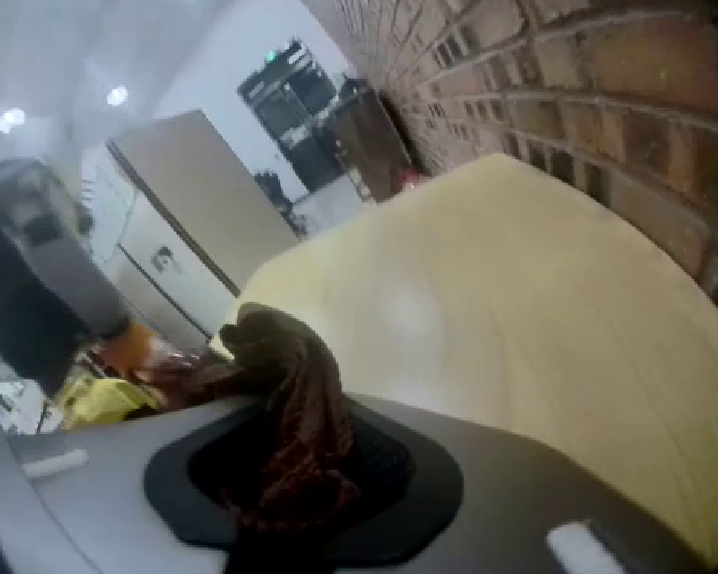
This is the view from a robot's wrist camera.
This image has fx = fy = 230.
**Question:** The dark brown cloth at (297,408) and the bottle at (118,356): distance in mm? Leave out the unit.
**Answer:** 100

**Question:** I want the one farther from the camera, the dark brown cloth at (297,408) or point (504,205).
**Answer:** point (504,205)

**Question:** Find the depth of the bottle at (118,356). In mm, please. Leave out the unit.
**Answer:** 77

**Question:** Could you tell me how far apart point (443,164) and point (225,203) really are in mm? Leave out the unit.
**Answer:** 1518

**Question:** distance from camera to point (225,203) in mm? Leave out the unit.
**Answer:** 1516

